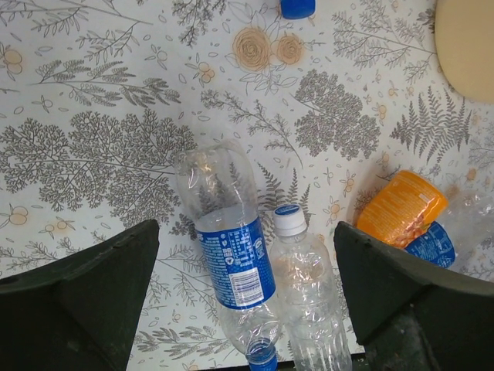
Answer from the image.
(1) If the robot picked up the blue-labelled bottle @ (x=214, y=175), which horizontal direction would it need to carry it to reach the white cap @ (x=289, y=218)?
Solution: Right.
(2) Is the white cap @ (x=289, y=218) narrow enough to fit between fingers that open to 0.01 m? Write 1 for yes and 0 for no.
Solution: 0
